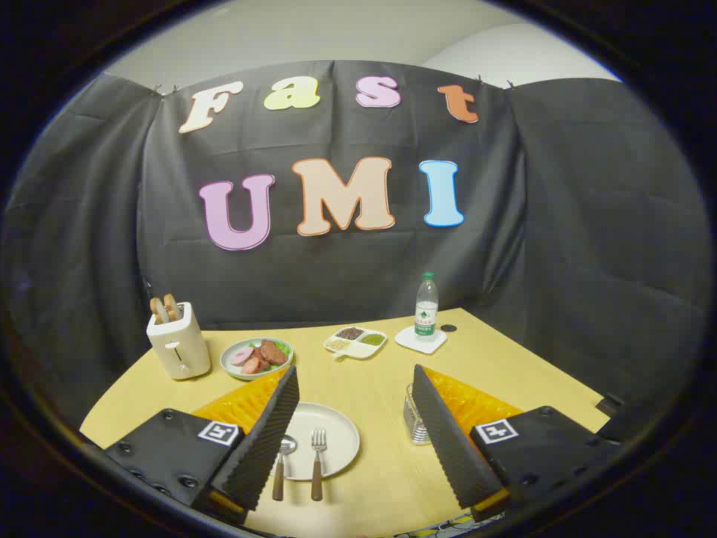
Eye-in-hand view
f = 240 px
Question: From the camera's point of view, is the spot at pixel 411,368 more than 0.3 m away? True or false?
Answer: True.

Question: Which is closer: the spot at pixel 530,204, the spot at pixel 369,341?
Answer: The spot at pixel 369,341.

Question: how far away is the spot at pixel 373,161 from the camera in this shot
(in m)
Answer: 0.794 m.

Question: Looking at this photo, what's the depth of the spot at pixel 550,231 (m)?
Answer: 0.757 m.

